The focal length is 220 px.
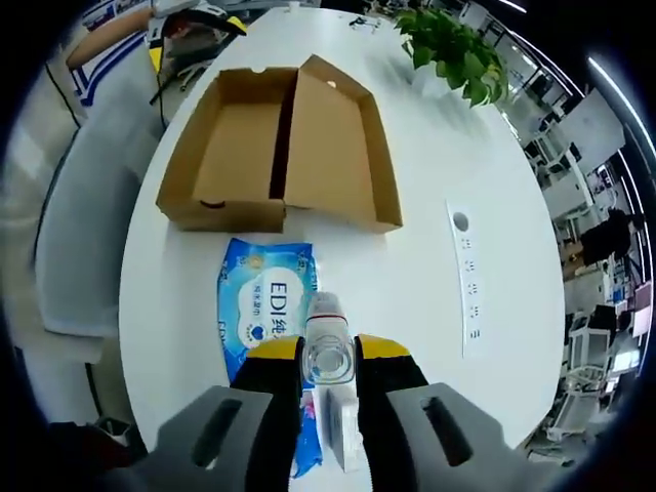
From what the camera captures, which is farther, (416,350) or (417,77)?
(417,77)

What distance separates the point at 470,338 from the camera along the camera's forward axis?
291 mm

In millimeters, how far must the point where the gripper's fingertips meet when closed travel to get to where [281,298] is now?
121

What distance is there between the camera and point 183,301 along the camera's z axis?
238mm

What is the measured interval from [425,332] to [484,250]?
0.21m

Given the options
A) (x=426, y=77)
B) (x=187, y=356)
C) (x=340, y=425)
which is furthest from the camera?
(x=426, y=77)

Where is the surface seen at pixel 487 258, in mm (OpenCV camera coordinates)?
(317, 33, 346)

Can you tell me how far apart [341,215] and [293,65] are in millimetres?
504

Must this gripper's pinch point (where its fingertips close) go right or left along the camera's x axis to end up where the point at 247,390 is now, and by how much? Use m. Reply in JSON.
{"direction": "left", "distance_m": 0.039}

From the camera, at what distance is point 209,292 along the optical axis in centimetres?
25.0

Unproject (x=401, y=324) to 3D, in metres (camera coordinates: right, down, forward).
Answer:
(0.104, 0.117, 0.281)

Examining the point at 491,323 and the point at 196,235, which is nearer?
the point at 196,235

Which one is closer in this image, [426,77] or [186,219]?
[186,219]

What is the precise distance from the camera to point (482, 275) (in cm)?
33.2

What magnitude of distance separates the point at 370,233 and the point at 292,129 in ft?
0.60

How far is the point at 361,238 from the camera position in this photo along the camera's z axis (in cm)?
31.0

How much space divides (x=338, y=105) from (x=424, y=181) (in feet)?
0.70

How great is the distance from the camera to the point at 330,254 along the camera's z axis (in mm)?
295

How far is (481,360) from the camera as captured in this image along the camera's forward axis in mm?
281

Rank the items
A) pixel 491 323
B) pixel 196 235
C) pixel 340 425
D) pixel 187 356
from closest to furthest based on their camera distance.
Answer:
pixel 340 425 < pixel 187 356 < pixel 196 235 < pixel 491 323

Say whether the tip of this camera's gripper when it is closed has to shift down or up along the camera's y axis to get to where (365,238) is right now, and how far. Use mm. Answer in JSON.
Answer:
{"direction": "up", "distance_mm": 61}

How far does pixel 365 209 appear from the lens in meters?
0.30

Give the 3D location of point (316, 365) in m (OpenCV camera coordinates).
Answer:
(-0.006, 0.064, 0.099)

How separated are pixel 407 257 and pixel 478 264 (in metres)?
0.17

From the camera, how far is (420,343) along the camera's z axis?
27.6 cm

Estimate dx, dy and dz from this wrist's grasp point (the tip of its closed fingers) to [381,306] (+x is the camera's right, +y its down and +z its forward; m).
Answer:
(0.062, 0.034, 0.156)

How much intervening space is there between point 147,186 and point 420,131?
22.75 inches
